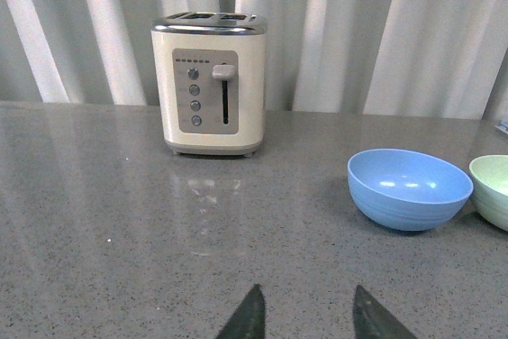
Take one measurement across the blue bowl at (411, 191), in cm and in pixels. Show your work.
Actual size ≈ 12.6 cm
Edges: (349, 189), (472, 189)
Size in pixels = 472 - 349 = 123 px
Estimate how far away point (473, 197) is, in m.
0.40
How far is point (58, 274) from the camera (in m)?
0.32
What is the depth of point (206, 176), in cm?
49.3
